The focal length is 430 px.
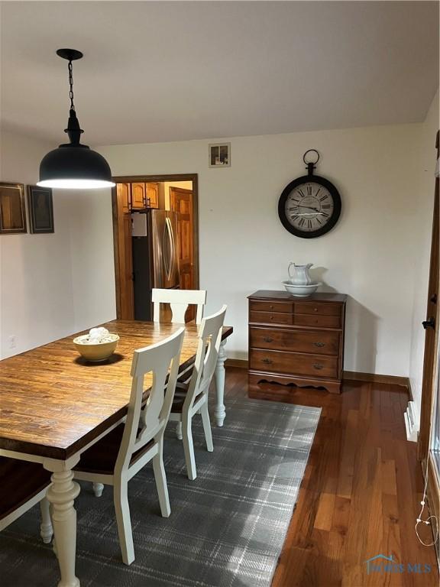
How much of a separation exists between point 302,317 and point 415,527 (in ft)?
6.63

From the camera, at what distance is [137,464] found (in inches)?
79.4

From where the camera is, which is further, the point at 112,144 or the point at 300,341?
the point at 112,144

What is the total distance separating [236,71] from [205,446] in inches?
93.5

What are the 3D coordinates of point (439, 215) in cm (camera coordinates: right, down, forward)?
(123, -43, 242)

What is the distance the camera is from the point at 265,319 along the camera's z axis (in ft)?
13.3

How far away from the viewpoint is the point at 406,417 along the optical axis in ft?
10.9

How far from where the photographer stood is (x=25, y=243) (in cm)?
433

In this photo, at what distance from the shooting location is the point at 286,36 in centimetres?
205

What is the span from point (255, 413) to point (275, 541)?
1.44 meters

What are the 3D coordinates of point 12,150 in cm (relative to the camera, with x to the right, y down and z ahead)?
(-198, -136, 413)

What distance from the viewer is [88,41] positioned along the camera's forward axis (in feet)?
6.93

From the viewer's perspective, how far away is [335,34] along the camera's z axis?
6.64 feet

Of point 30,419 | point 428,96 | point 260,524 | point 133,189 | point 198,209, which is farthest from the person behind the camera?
point 133,189

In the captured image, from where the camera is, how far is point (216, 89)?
9.30ft

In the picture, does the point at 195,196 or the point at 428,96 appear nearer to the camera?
the point at 428,96

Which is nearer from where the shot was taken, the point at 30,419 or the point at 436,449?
the point at 30,419

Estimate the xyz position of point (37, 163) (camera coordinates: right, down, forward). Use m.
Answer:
(-1.88, -1.34, 4.45)

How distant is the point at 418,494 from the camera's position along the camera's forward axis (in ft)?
7.99

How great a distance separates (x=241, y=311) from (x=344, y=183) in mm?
1635

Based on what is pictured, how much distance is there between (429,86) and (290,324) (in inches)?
83.9

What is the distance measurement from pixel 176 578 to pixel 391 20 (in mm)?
2595

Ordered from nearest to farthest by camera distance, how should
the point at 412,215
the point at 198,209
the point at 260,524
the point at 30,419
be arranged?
1. the point at 30,419
2. the point at 260,524
3. the point at 412,215
4. the point at 198,209
